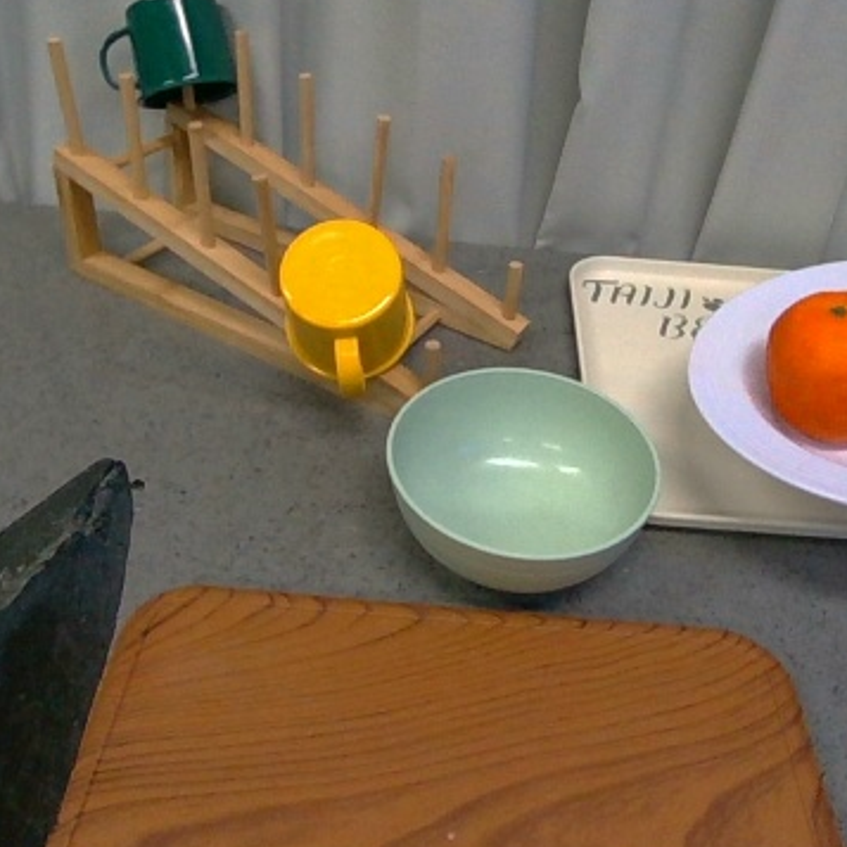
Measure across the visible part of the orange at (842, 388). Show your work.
True size ≈ 8.4 cm
Endpoints: (842, 290), (842, 444)
Size in pixels = 444 − 290 = 154 px
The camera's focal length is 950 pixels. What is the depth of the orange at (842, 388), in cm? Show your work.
Depth = focal length × true size ÷ size in pixels = 950 × 8.4 ÷ 154 = 51.8 cm
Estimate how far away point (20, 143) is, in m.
0.774
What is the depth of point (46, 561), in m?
0.080
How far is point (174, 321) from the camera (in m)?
0.658
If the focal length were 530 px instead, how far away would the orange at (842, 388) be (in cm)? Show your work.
Depth = focal length × true size ÷ size in pixels = 530 × 8.4 ÷ 154 = 28.9 cm
